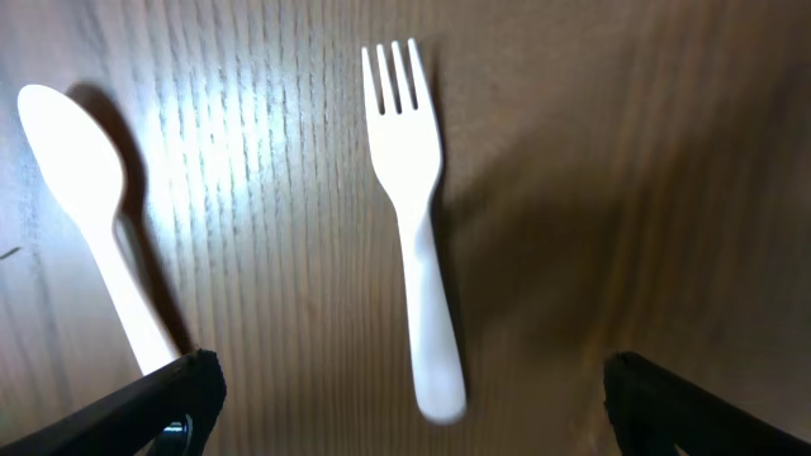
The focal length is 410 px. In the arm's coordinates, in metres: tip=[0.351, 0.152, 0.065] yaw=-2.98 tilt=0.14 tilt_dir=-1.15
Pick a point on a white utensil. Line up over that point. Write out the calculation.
White utensil: at (71, 145)
Spot straight below the gripper: (413, 259)
Gap right in the image ≈ -0.134 m
Gap up in the image ≈ 0.042 m
Image right, in the arm's axes = (cos(yaw), sin(yaw)) = (cos(-2.98), sin(-2.98)) = (-0.987, -0.161)
Image up, in the arm's axes = (-sin(yaw), cos(yaw)) = (0.161, -0.987)
Move = gap right * image right + gap up * image up = -0.134 * (-0.987, -0.161) + 0.042 * (0.161, -0.987) = (0.139, -0.020) m
Target = tip + move = (0.351, 0.152) + (0.139, -0.020) = (0.490, 0.132) m
Length of the move = sqrt(0.139^2 + (-0.020)^2) = 0.140 m
Lined up before the move (within 0.02 m)? 0.140 >= 0.02, so no
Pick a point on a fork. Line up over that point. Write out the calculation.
Fork: at (403, 132)
Spot straight below the gripper: (413, 259)
Gap right in the image ≈ -0.004 m
Gap up in the image ≈ 0.048 m
Image right, in the arm's axes = (cos(yaw), sin(yaw)) = (cos(-2.98), sin(-2.98)) = (-0.987, -0.161)
Image up, in the arm's axes = (-sin(yaw), cos(yaw)) = (0.161, -0.987)
Move = gap right * image right + gap up * image up = -0.004 * (-0.987, -0.161) + 0.048 * (0.161, -0.987) = (0.012, -0.047) m
Target = tip + move = (0.351, 0.152) + (0.012, -0.047) = (0.363, 0.105) m
Length of the move = sqrt(0.012^2 + (-0.047)^2) = 0.049 m
Lined up before the move (within 0.02 m)? 0.049 >= 0.02, so no
